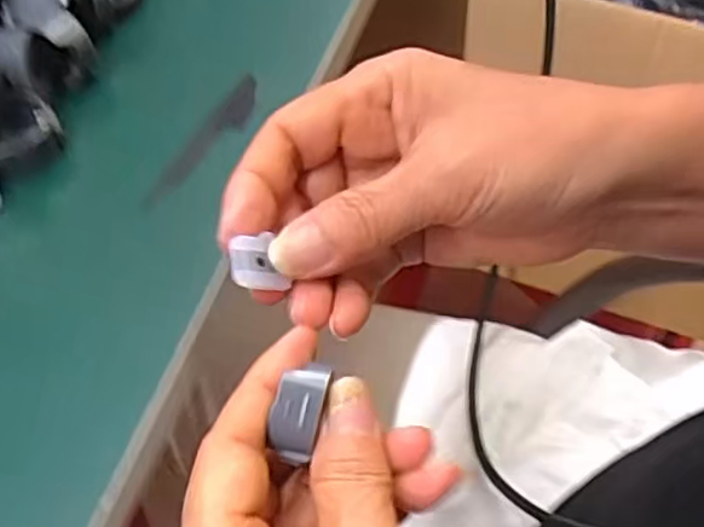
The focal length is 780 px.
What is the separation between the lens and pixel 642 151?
0.780ft

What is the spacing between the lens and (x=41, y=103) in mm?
288

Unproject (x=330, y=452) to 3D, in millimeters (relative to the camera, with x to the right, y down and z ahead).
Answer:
(-6, 52, 209)

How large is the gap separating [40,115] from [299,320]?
0.434 ft

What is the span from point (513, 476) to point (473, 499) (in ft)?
0.08

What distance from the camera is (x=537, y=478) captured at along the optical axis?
15.04 inches

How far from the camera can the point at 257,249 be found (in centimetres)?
23.2

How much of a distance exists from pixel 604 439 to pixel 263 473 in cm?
24.2

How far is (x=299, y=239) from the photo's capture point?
232mm

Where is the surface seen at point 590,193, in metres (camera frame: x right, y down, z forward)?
(0.072, -0.021, 0.234)

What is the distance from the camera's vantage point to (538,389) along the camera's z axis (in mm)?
435

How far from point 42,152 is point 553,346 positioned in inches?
11.59

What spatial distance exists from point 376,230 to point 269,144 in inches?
1.72

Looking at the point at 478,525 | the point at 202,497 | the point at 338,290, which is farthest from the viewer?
the point at 478,525

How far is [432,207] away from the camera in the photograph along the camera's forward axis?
0.23 metres

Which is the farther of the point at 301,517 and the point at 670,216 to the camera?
the point at 670,216

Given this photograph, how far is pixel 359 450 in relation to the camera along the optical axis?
0.690 feet

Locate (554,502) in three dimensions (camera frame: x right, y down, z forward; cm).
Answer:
(9.9, 11.6, 36.8)

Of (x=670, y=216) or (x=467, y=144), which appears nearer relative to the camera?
(x=467, y=144)

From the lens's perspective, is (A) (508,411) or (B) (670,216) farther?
(A) (508,411)

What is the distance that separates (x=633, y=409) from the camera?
396 millimetres

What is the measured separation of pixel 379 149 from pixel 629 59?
0.28 m

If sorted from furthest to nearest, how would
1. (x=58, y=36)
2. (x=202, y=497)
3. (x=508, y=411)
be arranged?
(x=508, y=411) > (x=58, y=36) > (x=202, y=497)
